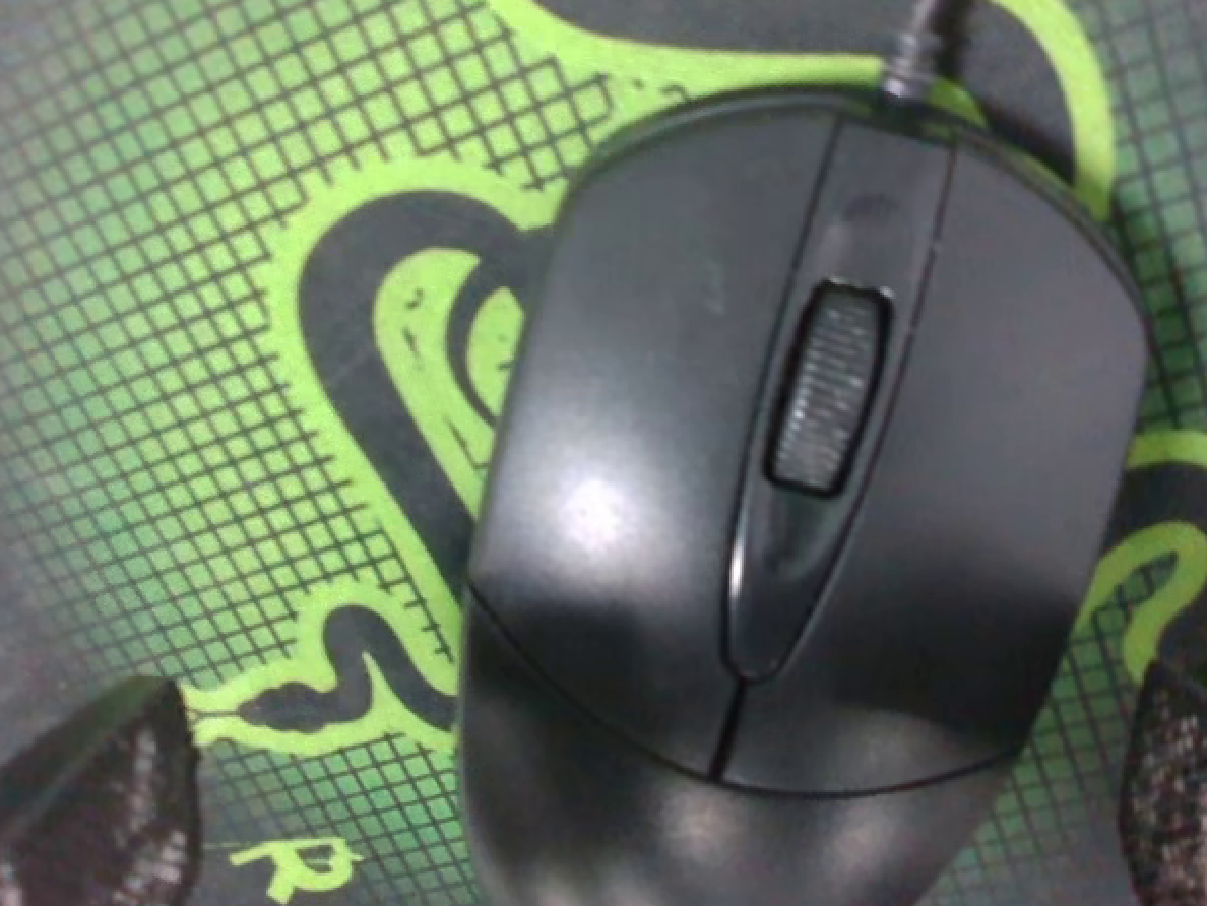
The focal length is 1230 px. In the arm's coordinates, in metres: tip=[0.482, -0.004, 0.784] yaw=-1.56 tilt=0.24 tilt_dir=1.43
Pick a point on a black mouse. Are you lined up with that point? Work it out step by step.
Black mouse: at (628, 470)
Spot straight below the gripper: (637, 758)
Gap right in the picture ≈ -0.002 m
Gap up in the picture ≈ 0.027 m
Picture right, in the arm's axes = (cos(yaw), sin(yaw)) = (cos(-1.56), sin(-1.56)) = (0.011, -1.000)
Picture up, in the arm's axes = (-sin(yaw), cos(yaw)) = (1.000, 0.011)
Move = gap right × picture right + gap up × picture up = -0.002 × (0.011, -1.000) + 0.027 × (1.000, 0.011) = (0.027, 0.002) m
Goal = tip + move = (0.482, -0.004) + (0.027, 0.002) = (0.509, -0.002) m
Distance to move = √(0.027² + 0.002²) = 0.027 m
Lined up (within 0.02 m)? 0.027 ≥ 0.02, so no
